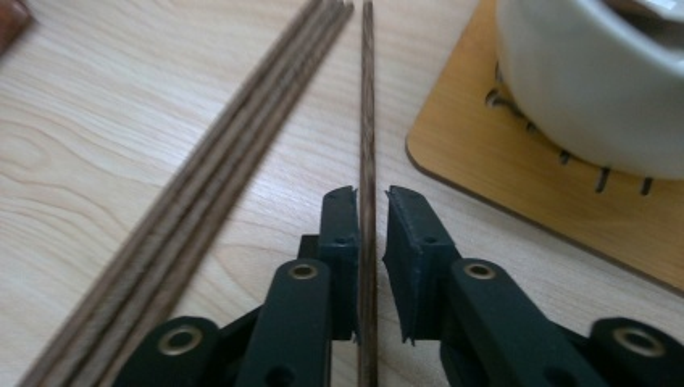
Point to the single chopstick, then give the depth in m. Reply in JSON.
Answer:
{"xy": [368, 121], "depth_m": 0.145}

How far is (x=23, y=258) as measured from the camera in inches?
4.97

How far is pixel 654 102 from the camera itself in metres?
0.077

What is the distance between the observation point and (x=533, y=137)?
0.454 ft

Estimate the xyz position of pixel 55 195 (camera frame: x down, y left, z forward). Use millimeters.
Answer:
(1, 111, 135)

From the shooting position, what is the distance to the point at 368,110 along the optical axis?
0.481 ft

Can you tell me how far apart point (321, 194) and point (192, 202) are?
0.048 metres

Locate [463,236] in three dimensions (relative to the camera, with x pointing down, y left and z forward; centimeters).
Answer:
(1.6, -4.5, 12.8)

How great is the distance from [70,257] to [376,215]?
0.112m

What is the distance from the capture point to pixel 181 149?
14.2 centimetres

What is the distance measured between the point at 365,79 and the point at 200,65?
0.074 metres

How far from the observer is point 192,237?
12.5 centimetres

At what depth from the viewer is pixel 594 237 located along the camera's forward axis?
0.124m

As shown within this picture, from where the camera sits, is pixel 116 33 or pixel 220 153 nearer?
pixel 220 153

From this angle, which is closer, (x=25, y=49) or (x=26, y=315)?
(x=26, y=315)

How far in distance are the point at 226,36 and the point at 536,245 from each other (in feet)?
0.521

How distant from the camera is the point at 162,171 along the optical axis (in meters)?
0.138

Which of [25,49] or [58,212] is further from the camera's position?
[25,49]
